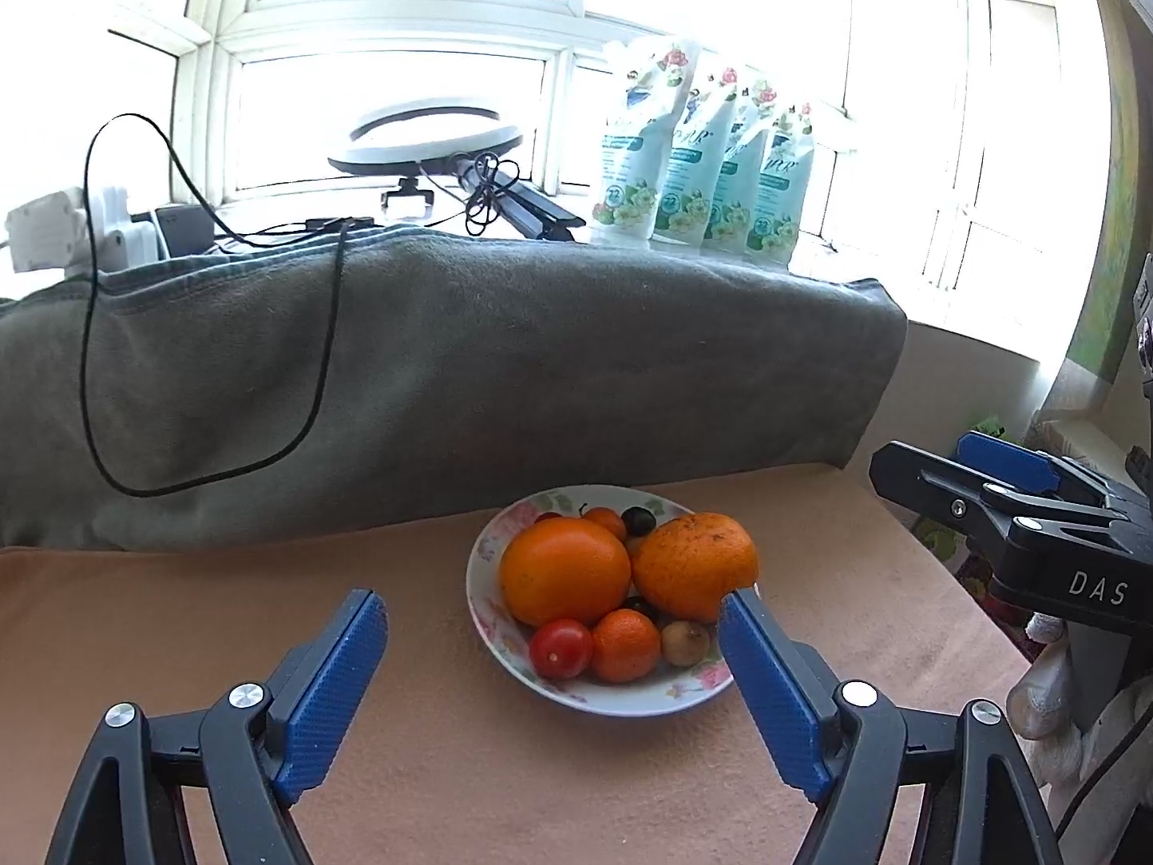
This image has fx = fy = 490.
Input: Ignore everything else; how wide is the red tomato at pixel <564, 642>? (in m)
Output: around 0.03 m
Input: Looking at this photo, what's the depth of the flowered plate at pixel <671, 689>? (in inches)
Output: around 9 in
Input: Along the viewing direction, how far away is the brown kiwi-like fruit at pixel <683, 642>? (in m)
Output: around 0.24 m
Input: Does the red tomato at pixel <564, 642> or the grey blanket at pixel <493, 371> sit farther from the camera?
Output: the grey blanket
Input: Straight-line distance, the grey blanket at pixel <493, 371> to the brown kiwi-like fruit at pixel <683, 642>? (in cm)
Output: around 18 cm
